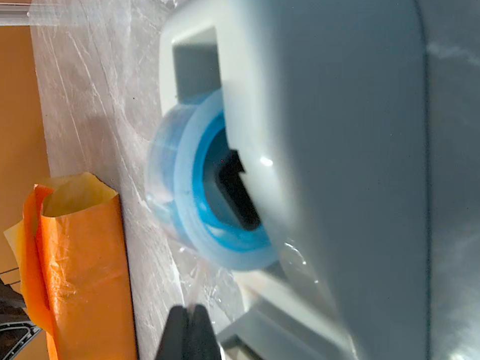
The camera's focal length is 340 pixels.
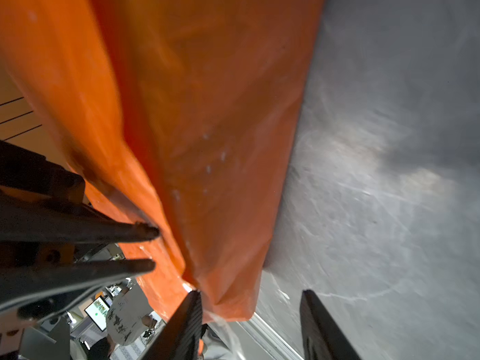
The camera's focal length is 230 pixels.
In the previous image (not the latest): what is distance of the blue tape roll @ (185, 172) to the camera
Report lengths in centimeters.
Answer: ~7.7 cm
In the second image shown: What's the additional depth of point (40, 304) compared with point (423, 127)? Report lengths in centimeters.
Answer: ~3.4 cm
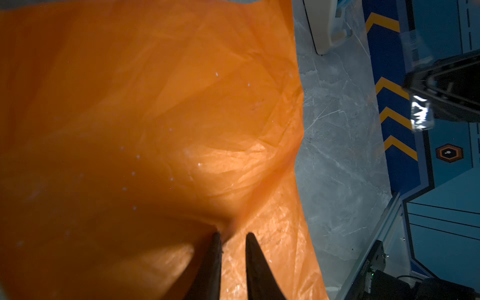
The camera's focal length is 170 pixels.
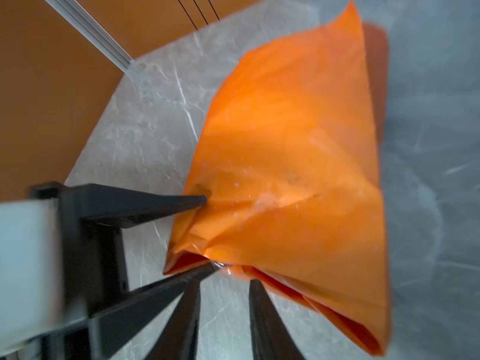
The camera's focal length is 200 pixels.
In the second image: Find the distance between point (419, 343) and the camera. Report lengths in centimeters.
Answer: ~13.9 cm
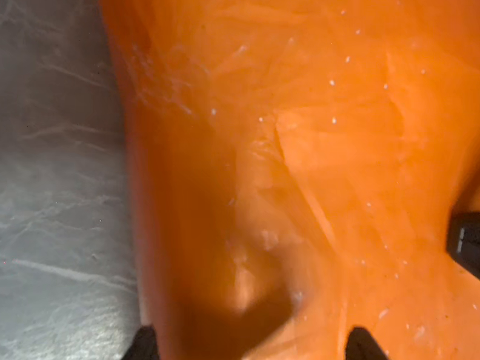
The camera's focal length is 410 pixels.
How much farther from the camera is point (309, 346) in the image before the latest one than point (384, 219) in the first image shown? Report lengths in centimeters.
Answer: 7.0 cm
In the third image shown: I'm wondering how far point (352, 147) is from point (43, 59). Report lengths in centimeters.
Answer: ~44.9 cm
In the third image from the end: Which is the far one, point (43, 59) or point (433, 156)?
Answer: point (433, 156)
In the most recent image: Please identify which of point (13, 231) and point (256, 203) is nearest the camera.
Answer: point (256, 203)
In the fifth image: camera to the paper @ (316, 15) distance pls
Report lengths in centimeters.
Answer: ~9.9 cm
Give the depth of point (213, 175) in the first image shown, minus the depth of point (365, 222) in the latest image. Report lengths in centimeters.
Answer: -3.8 cm
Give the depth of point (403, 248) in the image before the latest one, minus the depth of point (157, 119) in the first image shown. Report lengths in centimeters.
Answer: -6.9 cm
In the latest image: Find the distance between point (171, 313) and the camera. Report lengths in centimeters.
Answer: ~10.4 cm
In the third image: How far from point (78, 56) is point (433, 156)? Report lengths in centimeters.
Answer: ~72.6 cm
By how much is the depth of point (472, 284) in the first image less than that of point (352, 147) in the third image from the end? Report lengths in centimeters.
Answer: 26.8 cm
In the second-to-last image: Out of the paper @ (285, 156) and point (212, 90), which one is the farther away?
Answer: point (212, 90)
